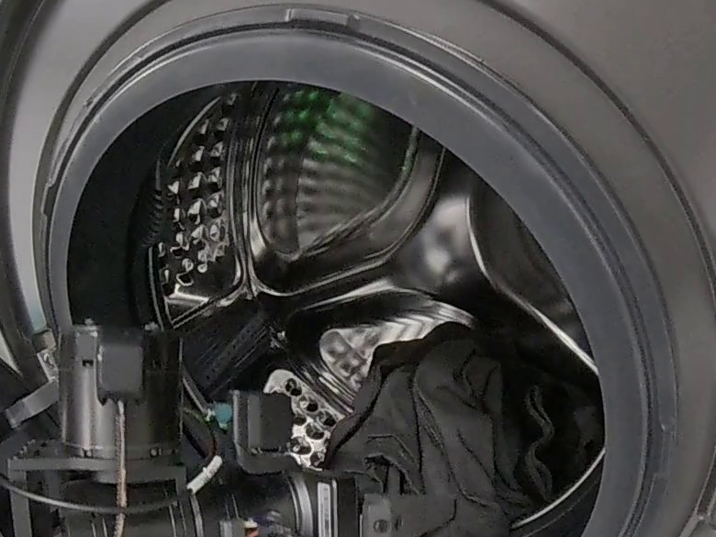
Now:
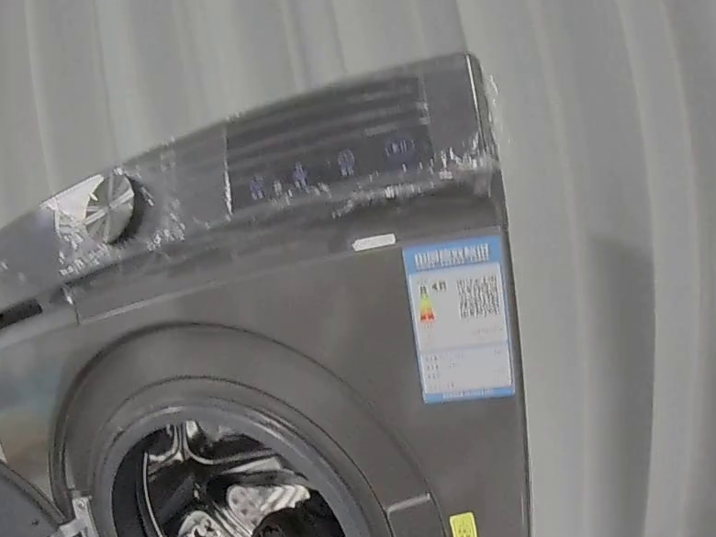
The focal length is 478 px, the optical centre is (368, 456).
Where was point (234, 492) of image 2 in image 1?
[330, 339]
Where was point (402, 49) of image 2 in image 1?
out of view
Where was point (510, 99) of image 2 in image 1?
out of view
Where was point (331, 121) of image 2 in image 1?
out of view
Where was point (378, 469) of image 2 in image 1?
out of view
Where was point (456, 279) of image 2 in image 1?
out of view
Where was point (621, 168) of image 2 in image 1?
out of view
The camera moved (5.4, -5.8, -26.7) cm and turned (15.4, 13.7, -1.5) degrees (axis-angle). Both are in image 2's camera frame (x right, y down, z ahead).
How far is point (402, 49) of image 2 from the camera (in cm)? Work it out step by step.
In image 1: out of view, so can't triangulate
Depth by eye ≈ 58.7 cm
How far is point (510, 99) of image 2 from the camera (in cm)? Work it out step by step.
In image 1: out of view, so can't triangulate
Depth by eye ≈ 57.1 cm
